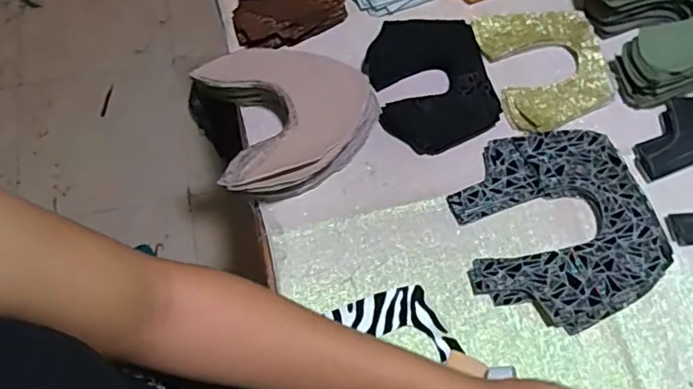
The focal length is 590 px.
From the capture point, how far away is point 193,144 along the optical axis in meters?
1.51

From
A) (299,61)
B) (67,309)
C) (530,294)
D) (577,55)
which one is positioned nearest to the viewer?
(67,309)

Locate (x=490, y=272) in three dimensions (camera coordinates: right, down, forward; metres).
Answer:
(0.142, 0.077, 0.579)

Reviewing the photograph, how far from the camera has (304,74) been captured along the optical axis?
621 millimetres

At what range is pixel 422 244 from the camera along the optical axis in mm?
607

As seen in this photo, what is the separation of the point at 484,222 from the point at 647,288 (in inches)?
6.65

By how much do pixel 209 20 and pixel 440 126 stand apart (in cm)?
118.7

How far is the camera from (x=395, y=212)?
62.4 cm

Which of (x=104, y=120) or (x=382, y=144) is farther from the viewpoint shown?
(x=104, y=120)

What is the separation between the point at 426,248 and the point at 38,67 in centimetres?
140.9

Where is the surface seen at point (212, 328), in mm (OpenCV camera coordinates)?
(-81, 80, 353)

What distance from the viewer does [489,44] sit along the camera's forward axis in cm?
70.5

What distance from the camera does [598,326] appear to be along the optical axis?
574 millimetres

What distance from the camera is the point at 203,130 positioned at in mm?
1517

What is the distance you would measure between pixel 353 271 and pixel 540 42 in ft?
1.19

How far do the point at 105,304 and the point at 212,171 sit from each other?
1207mm

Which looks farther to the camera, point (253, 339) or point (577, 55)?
point (577, 55)

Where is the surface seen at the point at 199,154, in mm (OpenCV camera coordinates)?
(-373, -101, 1498)

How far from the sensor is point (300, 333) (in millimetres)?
376

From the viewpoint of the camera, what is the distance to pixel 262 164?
582mm

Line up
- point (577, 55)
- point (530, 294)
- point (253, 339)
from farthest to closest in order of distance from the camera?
1. point (577, 55)
2. point (530, 294)
3. point (253, 339)

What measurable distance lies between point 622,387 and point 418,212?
0.25m

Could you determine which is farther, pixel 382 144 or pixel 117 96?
pixel 117 96
